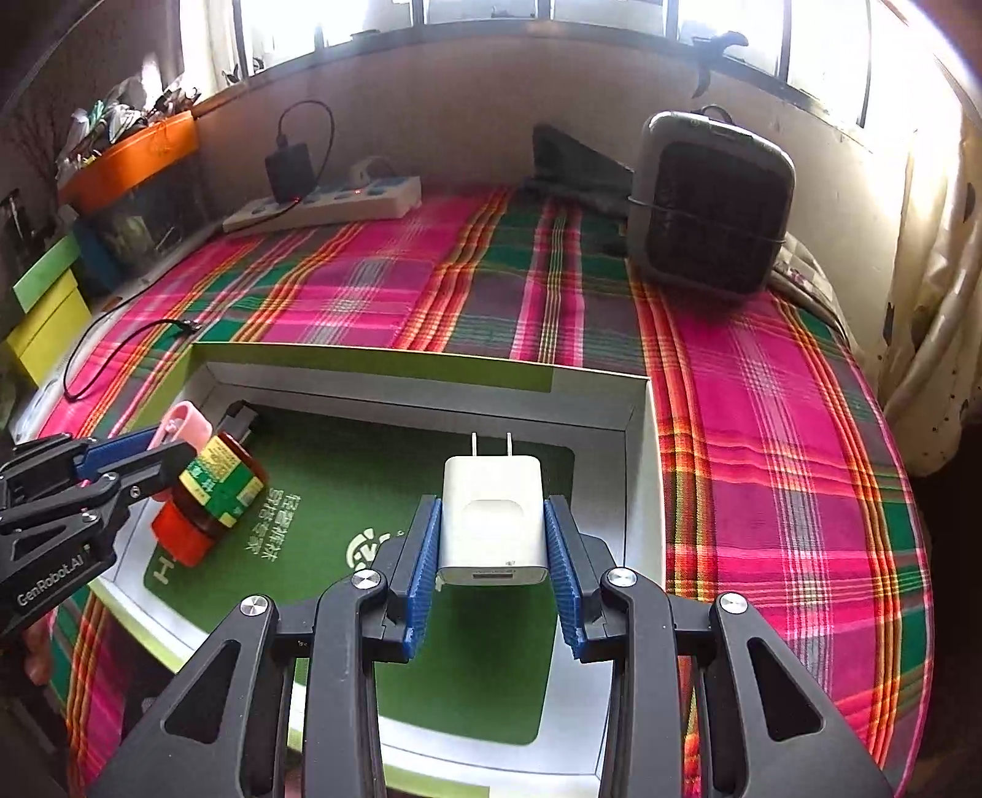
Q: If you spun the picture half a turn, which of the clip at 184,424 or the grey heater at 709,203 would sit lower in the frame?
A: The grey heater
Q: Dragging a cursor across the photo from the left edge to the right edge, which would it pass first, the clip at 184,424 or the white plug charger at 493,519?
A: The clip
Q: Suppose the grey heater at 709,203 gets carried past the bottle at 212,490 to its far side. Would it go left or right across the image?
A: Left
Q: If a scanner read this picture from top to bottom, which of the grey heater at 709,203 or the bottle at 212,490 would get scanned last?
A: The bottle
